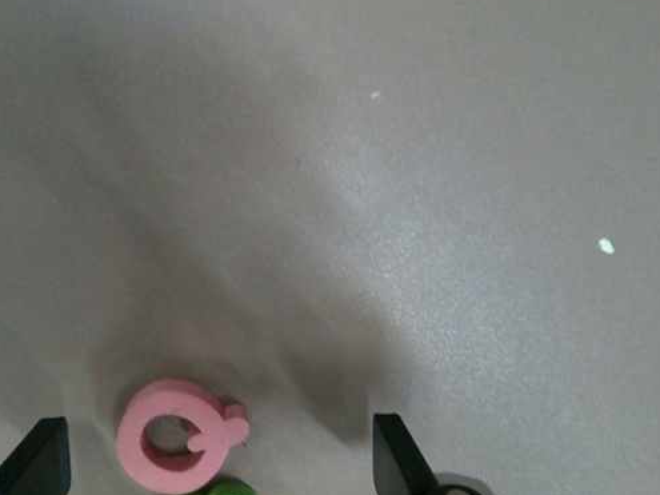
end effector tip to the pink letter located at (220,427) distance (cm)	1.8
